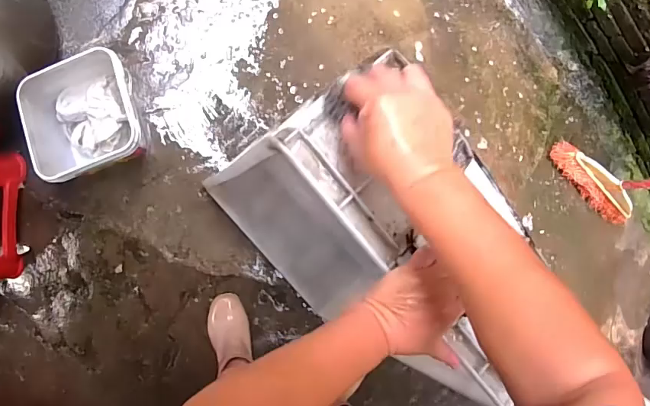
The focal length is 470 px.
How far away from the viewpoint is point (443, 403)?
1.248m

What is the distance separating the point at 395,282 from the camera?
44.6 centimetres

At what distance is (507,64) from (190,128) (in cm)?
86.5

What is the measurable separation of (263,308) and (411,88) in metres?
0.839

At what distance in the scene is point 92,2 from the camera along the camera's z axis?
970 mm

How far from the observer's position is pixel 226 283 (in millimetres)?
1096

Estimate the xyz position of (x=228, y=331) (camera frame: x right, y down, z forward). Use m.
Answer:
(-0.226, 0.300, 1.056)

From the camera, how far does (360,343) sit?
1.327ft

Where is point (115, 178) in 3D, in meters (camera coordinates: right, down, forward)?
(-0.485, -0.061, 1.014)

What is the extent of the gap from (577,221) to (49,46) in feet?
4.989

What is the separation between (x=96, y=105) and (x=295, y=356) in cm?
75.1

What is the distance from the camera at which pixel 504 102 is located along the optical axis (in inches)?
48.31

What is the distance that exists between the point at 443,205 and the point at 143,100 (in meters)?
0.884

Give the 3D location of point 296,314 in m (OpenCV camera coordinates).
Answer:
(-0.070, 0.274, 1.139)

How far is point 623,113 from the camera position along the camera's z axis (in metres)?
1.196

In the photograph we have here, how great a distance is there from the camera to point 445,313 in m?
0.445

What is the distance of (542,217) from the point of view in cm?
127.0
